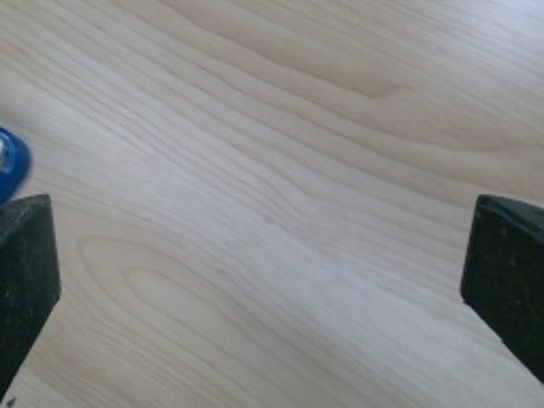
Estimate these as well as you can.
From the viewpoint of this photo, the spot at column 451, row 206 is 18.8 centimetres away.
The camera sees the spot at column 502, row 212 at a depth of 8.9 centimetres.
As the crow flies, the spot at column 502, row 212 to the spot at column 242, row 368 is 10.5 centimetres.
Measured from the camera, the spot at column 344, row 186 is 18.8 centimetres away.
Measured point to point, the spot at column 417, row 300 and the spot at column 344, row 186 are 4.9 centimetres apart.
